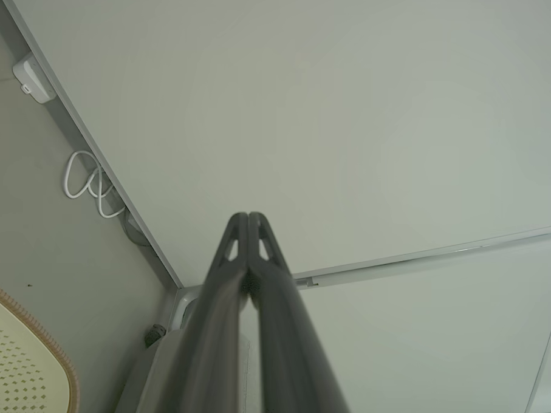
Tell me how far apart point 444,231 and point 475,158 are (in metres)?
0.22

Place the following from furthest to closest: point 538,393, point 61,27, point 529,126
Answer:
point 538,393, point 529,126, point 61,27

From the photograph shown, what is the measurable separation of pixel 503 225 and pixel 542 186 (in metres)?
0.13

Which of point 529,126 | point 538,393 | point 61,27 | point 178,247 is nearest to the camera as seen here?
point 61,27

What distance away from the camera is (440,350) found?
112.4cm

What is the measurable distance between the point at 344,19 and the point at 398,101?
20.5 centimetres

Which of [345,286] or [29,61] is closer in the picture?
[29,61]

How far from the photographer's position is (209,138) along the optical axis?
0.69 meters

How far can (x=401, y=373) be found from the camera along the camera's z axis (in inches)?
47.95

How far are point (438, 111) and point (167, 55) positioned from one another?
23.13 inches

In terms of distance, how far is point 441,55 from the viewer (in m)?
0.60

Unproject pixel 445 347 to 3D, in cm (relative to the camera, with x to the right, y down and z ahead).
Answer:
(61.9, 51.3, 111.4)

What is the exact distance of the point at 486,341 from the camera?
1.09m

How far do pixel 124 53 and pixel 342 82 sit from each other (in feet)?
1.50

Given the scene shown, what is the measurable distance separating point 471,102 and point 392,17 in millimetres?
256

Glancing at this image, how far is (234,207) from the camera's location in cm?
79.2

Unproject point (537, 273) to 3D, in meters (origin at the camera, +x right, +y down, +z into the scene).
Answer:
(0.782, 0.198, 0.911)

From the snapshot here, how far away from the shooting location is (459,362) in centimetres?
116.6

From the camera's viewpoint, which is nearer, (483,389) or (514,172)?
(514,172)

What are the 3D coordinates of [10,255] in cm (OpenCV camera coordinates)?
(-48.5, 9.0, 50.3)

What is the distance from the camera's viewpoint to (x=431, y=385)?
126.3 centimetres

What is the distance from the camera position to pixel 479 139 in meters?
0.69

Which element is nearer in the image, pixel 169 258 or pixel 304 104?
pixel 304 104
